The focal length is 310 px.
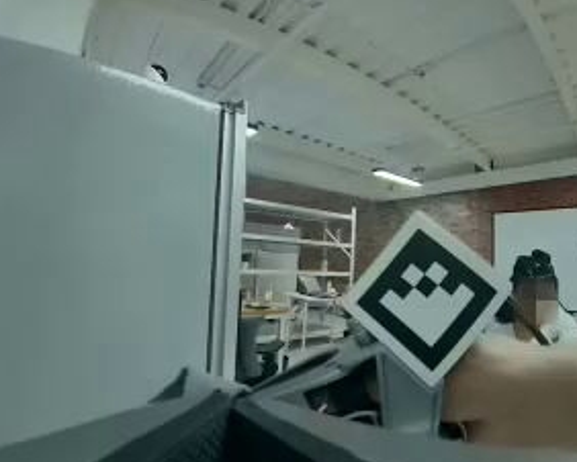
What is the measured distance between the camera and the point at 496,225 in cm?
309.4

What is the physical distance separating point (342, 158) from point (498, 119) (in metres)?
2.241

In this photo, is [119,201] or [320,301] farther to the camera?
[320,301]

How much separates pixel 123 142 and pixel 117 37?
2.580m

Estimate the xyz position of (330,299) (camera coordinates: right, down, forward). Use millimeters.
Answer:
(570, 908, 4097)

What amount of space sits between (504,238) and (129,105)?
3607 mm

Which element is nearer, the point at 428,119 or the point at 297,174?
the point at 428,119

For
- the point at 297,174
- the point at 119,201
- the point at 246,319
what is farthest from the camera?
the point at 297,174

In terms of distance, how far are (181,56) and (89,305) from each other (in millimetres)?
2840

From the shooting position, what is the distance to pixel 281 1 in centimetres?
197.1

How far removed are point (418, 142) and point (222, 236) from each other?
4.563m

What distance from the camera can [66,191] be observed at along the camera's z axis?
400mm

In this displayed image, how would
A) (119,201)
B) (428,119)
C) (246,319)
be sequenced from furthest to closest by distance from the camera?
(428,119), (246,319), (119,201)

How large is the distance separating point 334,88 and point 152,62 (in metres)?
1.876

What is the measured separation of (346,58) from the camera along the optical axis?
2.661m

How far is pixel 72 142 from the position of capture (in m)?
0.406

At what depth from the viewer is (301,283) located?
4.225m

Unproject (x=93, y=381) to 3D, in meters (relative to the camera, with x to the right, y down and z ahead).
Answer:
(-0.316, 0.255, 0.413)

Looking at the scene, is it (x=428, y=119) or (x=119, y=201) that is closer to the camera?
(x=119, y=201)

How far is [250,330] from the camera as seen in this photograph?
165.1cm

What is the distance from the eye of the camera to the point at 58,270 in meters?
0.387

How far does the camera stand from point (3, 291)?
0.325 meters

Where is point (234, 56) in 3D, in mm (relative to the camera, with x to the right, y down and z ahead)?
(-449, -1624, 2603)
